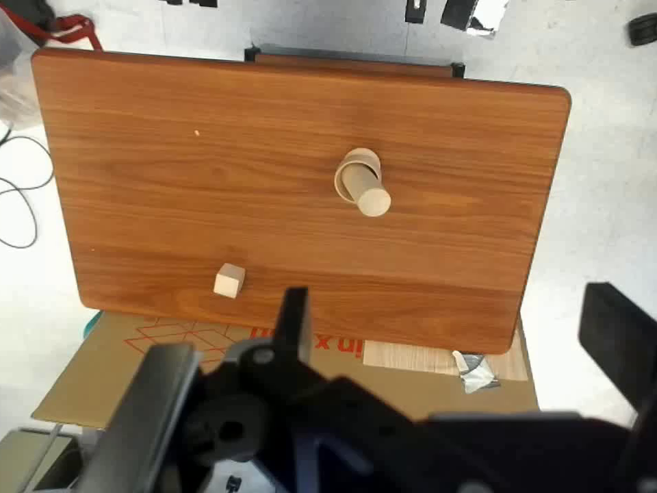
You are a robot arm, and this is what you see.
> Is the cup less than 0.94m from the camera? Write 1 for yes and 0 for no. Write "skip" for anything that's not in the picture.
1
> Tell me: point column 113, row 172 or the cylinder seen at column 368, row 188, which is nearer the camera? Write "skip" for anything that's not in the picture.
The cylinder seen at column 368, row 188.
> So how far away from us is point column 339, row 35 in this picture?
1.183m.
